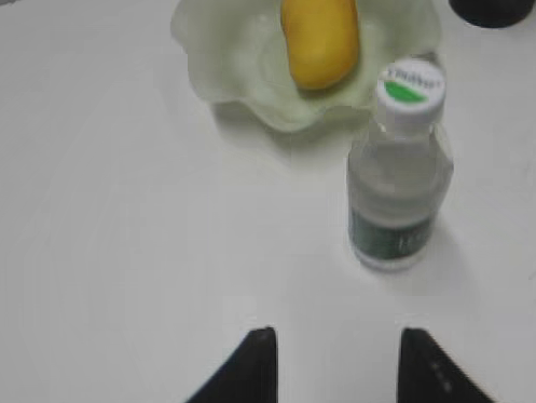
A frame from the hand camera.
**Question:** In your own frame, how far and which ways do you need to move to touch the mango?
**Answer:** 0.010 meters left, 0.078 meters up and 0.343 meters forward

**Question:** In your own frame, how far and which ways do you need to move to touch the bottle located at (398, 162)?
**Answer:** 0.033 meters right, 0.008 meters up and 0.152 meters forward

